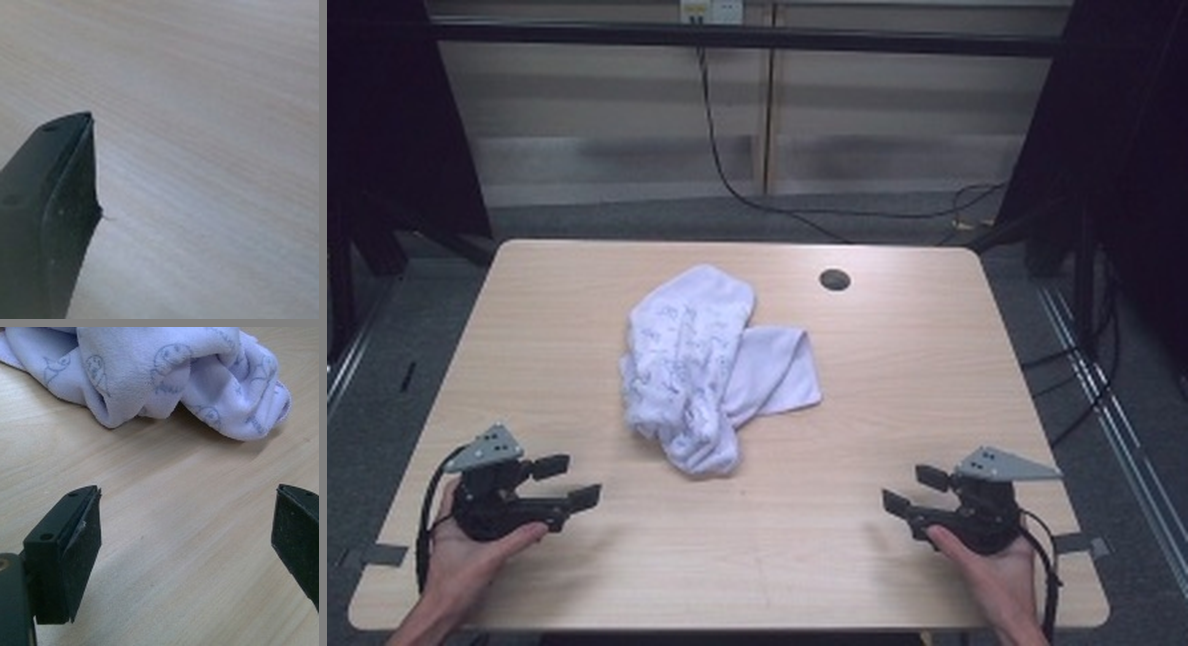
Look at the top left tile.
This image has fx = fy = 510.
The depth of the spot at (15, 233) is 69 mm.
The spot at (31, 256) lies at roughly 70 mm from the camera.
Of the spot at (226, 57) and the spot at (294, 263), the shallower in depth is the spot at (294, 263).
